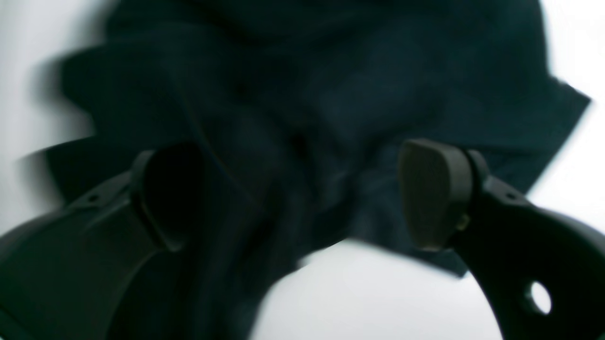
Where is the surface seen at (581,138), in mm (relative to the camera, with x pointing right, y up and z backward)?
(221, 28, -203)

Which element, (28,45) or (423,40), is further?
(28,45)

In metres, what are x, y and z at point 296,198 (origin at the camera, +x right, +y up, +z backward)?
(-0.008, -0.019, -0.189)

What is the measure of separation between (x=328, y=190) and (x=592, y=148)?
8.65 inches

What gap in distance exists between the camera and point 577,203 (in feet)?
0.676

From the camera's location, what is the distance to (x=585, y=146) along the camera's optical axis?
0.671 feet

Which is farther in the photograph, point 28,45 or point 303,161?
point 28,45

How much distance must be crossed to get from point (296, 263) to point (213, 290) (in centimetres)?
6.6

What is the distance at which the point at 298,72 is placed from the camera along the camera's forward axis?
194mm

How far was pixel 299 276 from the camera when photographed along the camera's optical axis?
21.7 centimetres

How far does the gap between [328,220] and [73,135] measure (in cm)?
22.4

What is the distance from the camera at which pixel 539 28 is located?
0.654ft

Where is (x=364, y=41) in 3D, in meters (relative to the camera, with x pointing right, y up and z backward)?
(0.042, 0.097, -0.189)

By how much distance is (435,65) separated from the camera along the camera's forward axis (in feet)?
0.617

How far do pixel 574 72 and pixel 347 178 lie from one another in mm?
209

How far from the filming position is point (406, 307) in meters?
0.221

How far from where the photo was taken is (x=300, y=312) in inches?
8.96

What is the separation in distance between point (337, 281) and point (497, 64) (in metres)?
0.213

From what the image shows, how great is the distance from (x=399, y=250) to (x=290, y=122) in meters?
0.137

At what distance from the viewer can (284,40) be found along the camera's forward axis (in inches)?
7.63
